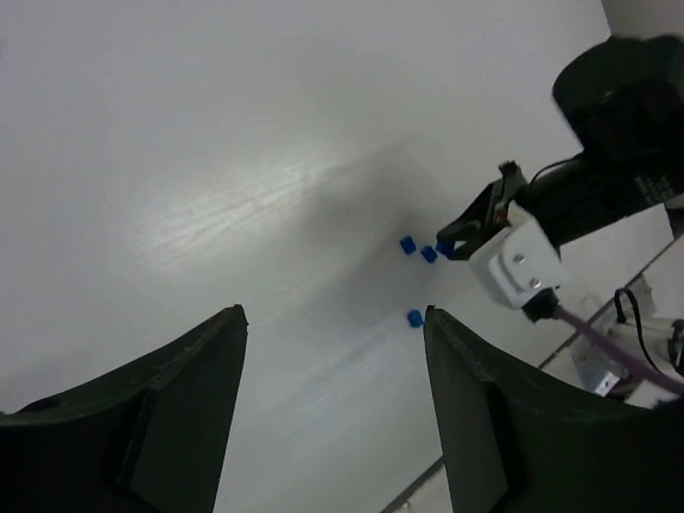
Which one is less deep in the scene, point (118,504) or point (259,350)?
point (118,504)
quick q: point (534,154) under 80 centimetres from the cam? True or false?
true
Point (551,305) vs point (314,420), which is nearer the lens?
point (551,305)
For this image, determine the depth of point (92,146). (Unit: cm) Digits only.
33.7
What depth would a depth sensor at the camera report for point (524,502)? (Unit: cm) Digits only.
6.5
